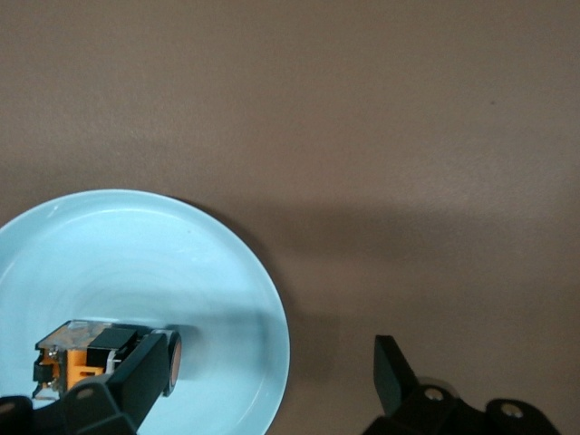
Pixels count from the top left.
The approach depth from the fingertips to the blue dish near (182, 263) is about 4.6 cm.
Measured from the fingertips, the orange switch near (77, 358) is 10.0 cm away.
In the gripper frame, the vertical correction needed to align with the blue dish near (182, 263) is 3.4 cm up.
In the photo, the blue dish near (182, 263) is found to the left of the gripper.
